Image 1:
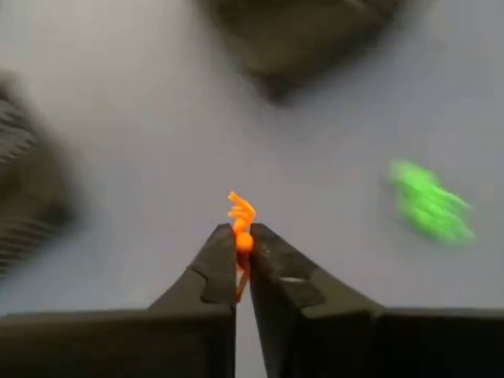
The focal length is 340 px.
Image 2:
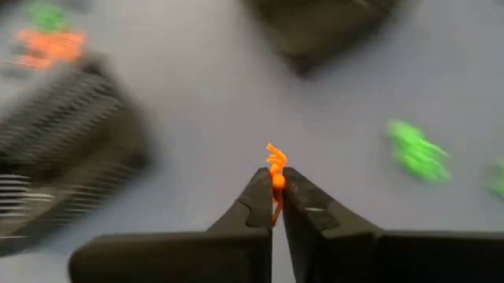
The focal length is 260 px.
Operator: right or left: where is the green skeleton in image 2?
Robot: right
